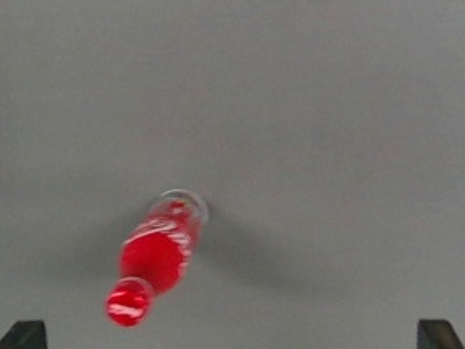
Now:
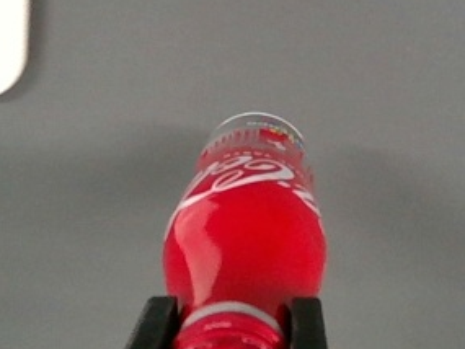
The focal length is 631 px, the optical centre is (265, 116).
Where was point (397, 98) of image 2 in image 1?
[240, 194]
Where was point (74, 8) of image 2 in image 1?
[13, 147]
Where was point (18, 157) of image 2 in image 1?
out of view
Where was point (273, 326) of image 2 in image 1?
moved
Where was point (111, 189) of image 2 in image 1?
[49, 268]
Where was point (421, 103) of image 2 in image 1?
[257, 196]
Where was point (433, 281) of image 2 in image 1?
[283, 321]
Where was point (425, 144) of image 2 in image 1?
[263, 224]
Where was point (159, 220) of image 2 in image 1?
[84, 288]
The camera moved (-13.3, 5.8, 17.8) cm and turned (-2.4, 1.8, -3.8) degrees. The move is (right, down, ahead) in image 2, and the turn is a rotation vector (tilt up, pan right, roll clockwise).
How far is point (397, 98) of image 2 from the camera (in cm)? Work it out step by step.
In image 1: (240, 194)
Lens distortion: small
With the camera's turn undone = (240, 194) rotated by (2.4, -1.8, 3.8) degrees = (216, 165)
Disparity in x = 216 - 397 = -181 px
Pixels from centre = 216 - 265 = -49 px
Depth = (focal length · move right - pixels from centre · move ahead) / disparity = (631 · (-13.3) - (-49) · 17.8) / (-181) = (-8392.3 - (-872.2)) / (-181) = -7520.1 / (-181) = 41.5 cm
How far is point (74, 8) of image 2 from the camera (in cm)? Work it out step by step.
In image 1: (13, 147)
Lens distortion: small
With the camera's turn undone = (13, 147) rotated by (2.4, -1.8, 3.8) degrees = (-11, 103)
Disparity in y = 103 - 8 = 95 px
Pixels from centre = 103 - 116 = -13 px
Depth = (focal length · move down - pixels from centre · move ahead) / disparity = (631 · 5.8 - (-13) · 17.8) / 95 = (3659.8 - (-231.4)) / 95 = 3891.2 / 95 = 41.0 cm
